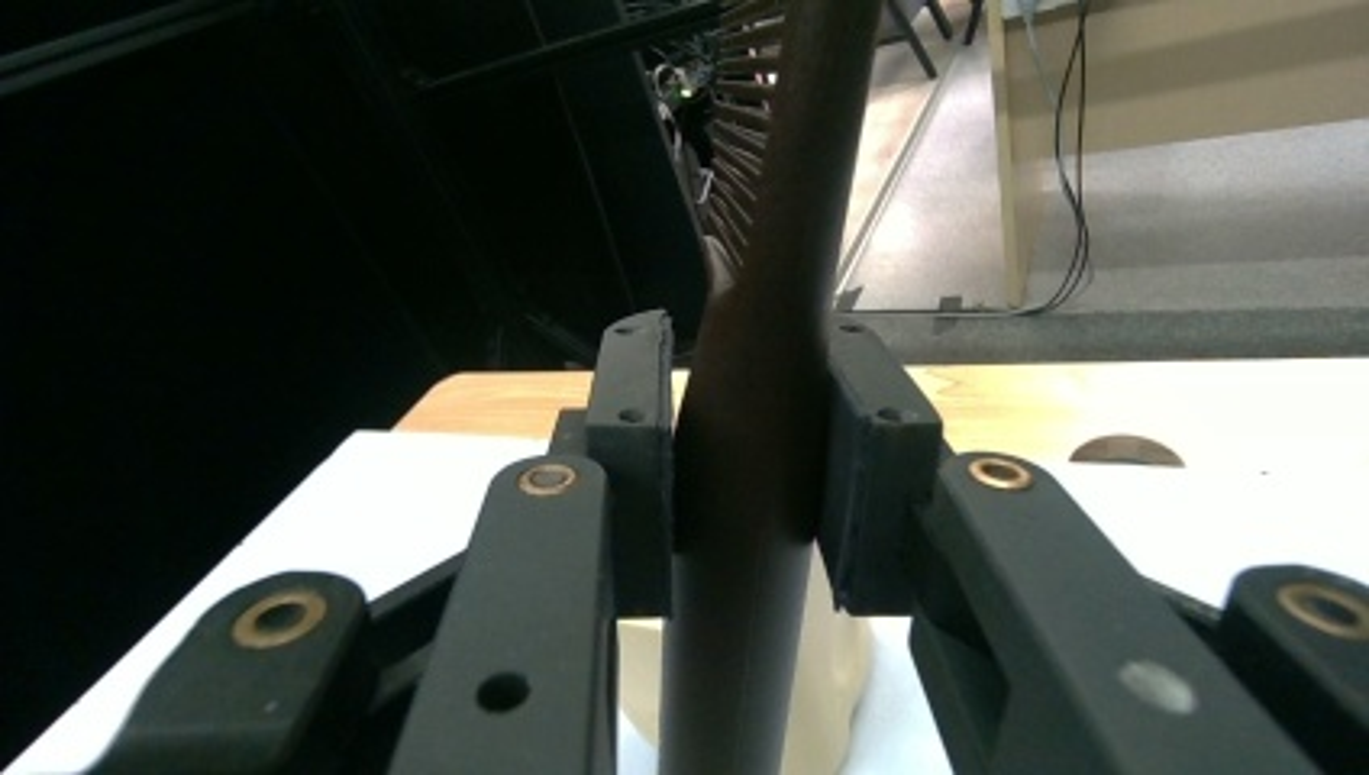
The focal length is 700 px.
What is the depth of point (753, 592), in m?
0.09
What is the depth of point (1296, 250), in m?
1.39
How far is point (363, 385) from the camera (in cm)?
130.6
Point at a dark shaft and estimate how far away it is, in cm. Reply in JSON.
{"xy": [753, 418], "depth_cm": 8.7}
